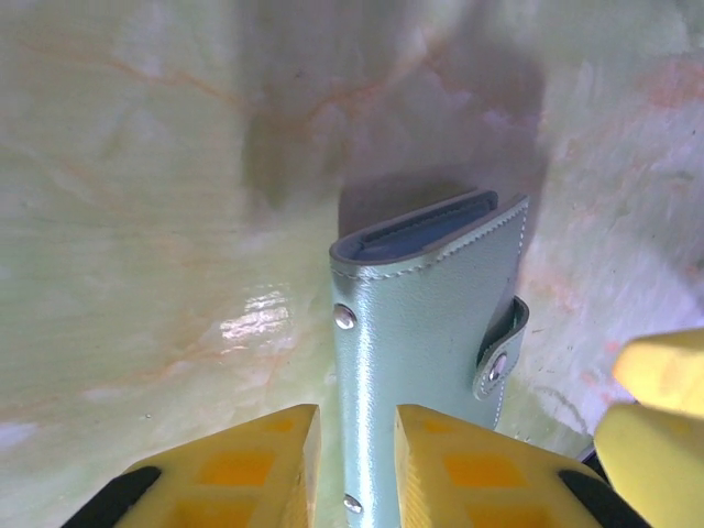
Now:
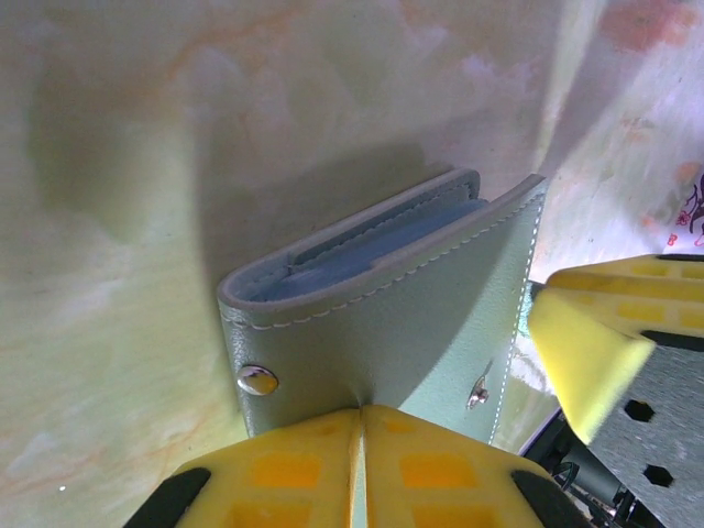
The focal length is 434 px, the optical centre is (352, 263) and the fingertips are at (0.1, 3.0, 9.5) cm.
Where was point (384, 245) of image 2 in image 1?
[426, 236]
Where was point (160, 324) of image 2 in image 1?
[285, 266]
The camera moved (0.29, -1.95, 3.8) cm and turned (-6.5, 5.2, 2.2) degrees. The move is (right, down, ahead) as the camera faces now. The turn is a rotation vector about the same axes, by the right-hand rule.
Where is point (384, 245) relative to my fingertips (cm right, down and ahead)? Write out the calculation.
Same point in image 1: (426, 236)
Lens distortion: small
Without the rotation = (426, 236) rotated by (6.5, -5.2, -2.2) degrees = (385, 184)
Disparity in y = 184 - 245 = -61 px
Pixels from centre = 184 - 263 = -79 px
Depth = (focal length * move down - pixels from centre * move ahead) / disparity = (434 * (-1.95) - (-79) * 3.8) / (-61) = (-846.3 - (-300.2)) / (-61) = -546.1 / (-61) = 9.0 cm
Right of the camera = (x - centre x) * depth / focal length = (384 - 352) * 9.0 / 434 = 0.7 cm
Down from the camera = (y - centre y) * depth / focal length = (245 - 263) * 9.0 / 434 = -0.4 cm
From the fingertips = (right, down, depth) - fingertips = (0.7, -0.4, 9.0) - (0.1, 3.0, 9.5) = (0.6, -3.4, -0.5) cm
Between the fingers? no
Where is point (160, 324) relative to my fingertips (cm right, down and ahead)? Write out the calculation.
Same point in image 1: (285, 266)
Lens distortion: small
Without the rotation = (285, 266) rotated by (6.5, -5.2, -2.2) degrees = (243, 220)
Disparity in y = 220 - 324 = -104 px
Pixels from centre = 220 - 263 = -43 px
Depth = (focal length * move down - pixels from centre * move ahead) / disparity = (434 * (-1.95) - (-43) * 3.8) / (-104) = (-846.3 - (-163.4)) / (-104) = -682.9 / (-104) = 6.6 cm
Right of the camera = (x - centre x) * depth / focal length = (160 - 352) * 6.6 / 434 = -2.9 cm
Down from the camera = (y - centre y) * depth / focal length = (324 - 263) * 6.6 / 434 = 0.9 cm
From the fingertips = (right, down, depth) - fingertips = (-2.9, 0.9, 6.6) - (0.1, 3.0, 9.5) = (-3.0, -2.1, -2.9) cm
Between the fingers? no
